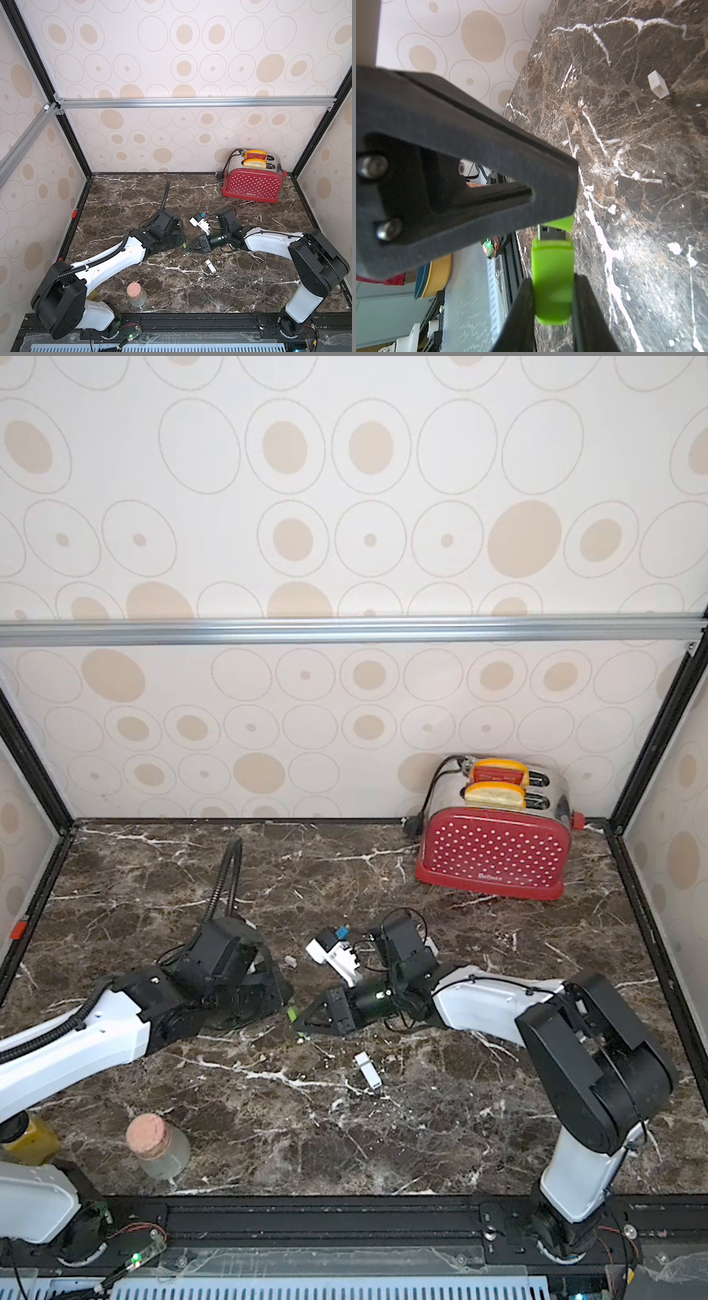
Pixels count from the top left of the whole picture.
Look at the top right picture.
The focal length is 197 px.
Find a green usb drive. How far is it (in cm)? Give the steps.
Position in the image: (553, 261)
Endpoints: (531, 270), (574, 270)
Size in pixels = 574 - 531 = 43 px
True size ≈ 1.8 cm
Depth = focal length * true size / size in pixels = 197 * 1.8 / 43 = 8.2 cm
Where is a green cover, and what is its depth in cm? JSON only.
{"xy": [562, 225], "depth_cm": 7.7}
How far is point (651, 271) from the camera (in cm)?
15.8
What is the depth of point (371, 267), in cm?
6.8
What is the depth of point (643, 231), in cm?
16.9
